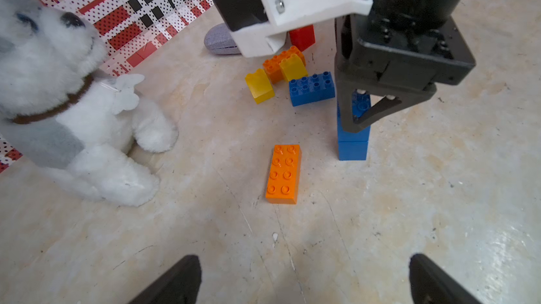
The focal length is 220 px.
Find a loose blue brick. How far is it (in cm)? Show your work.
Position in the image: (312, 88)
Edge pixels: (308, 76), (314, 101)
Apparent span = √((314 − 308)² + (101 − 76)²) = 26 px
Real span ≈ 3.6 cm
Distance from the camera = focal length × real span ÷ apparent span = 220 × 3.6 ÷ 26 = 30.5 cm
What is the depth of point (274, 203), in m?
0.249
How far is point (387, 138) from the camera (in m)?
0.270
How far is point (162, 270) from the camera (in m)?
0.235
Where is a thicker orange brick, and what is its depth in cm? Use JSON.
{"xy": [281, 62], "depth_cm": 32.9}
